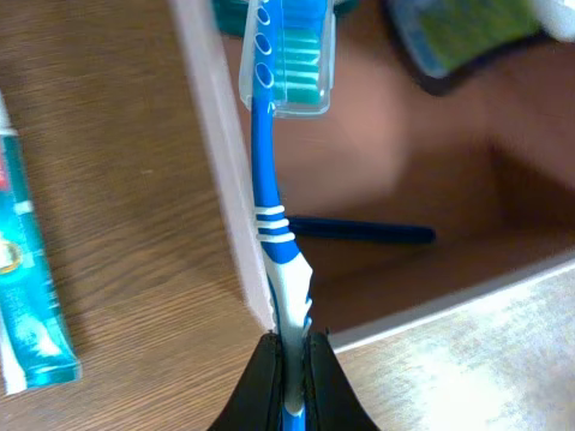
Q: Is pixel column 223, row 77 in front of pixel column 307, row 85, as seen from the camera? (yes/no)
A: No
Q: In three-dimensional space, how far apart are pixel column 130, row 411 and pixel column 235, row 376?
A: Roughly 5.9 centimeters
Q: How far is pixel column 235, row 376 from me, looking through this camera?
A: Roughly 22.7 centimeters
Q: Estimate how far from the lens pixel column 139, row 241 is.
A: Roughly 21.2 centimeters
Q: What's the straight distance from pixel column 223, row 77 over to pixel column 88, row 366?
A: Roughly 17.2 centimeters
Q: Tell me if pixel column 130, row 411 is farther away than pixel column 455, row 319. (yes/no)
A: No
